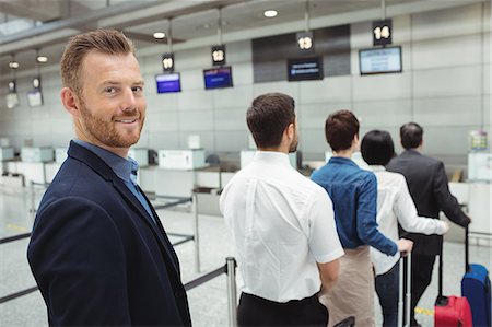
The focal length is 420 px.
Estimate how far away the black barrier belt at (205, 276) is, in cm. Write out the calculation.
Opposite edges: (184, 288), (226, 267)
Actual size ≈ 21.8 cm
Size in pixels = √((226 - 184)² + (288 - 267)²) = 47 px
Depth = focal length × actual size / size in pixels = 420 × 21.8 / 47 = 194.8 cm
